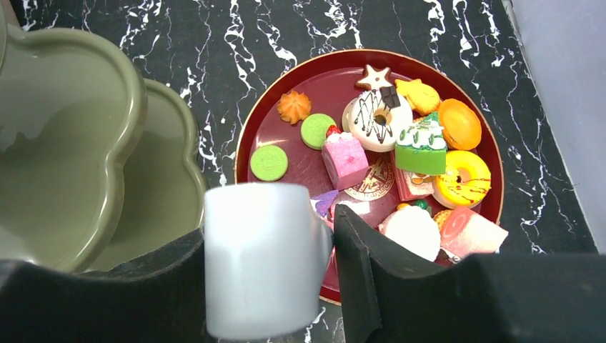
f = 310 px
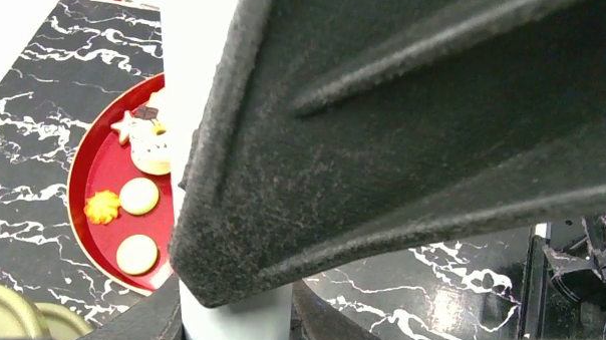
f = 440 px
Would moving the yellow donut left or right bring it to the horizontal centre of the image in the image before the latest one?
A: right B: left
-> B
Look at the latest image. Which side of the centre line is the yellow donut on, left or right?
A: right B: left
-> B
